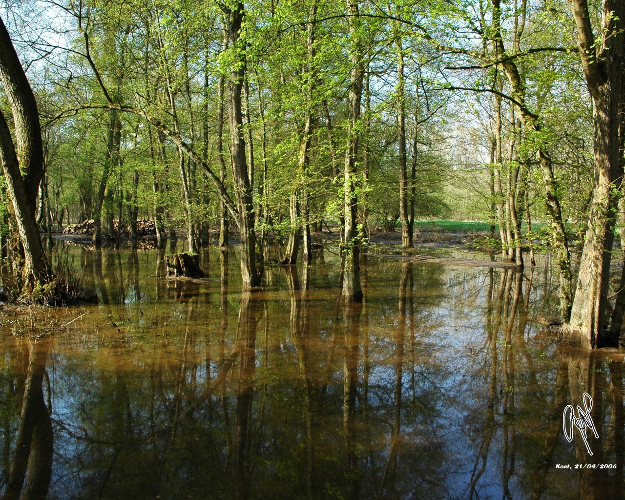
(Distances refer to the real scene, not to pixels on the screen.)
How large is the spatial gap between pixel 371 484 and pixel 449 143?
2751 centimetres

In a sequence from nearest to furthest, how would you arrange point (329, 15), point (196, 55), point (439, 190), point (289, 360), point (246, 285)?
point (289, 360) < point (329, 15) < point (246, 285) < point (196, 55) < point (439, 190)

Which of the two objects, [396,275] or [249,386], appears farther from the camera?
[396,275]

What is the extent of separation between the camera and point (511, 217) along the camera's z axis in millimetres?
15492

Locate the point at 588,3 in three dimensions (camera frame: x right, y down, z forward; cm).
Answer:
(534, -476, 826)

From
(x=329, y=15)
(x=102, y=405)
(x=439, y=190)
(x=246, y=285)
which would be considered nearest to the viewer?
(x=102, y=405)

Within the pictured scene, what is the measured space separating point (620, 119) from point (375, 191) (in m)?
11.1

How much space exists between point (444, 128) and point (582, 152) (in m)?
15.3

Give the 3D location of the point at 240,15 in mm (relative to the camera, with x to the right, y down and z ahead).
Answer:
(-1889, -6184, 11281)

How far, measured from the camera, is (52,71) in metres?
18.5

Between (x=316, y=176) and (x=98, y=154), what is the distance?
22958mm

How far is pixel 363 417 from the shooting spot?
4.72 meters

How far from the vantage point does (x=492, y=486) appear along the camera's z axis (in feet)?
11.7

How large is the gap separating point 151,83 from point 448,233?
30.0 m

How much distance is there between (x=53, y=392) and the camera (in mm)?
5223

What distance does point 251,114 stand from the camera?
62.4 ft

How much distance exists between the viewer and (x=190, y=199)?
17.8 meters

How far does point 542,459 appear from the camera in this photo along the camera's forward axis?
395 centimetres

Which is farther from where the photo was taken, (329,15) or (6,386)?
(329,15)

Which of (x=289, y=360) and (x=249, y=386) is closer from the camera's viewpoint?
(x=249, y=386)

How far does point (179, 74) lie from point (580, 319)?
15.2 m

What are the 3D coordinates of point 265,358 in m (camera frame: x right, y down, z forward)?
(-0.72, 1.69, 6.62)

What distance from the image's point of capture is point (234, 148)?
11656 millimetres
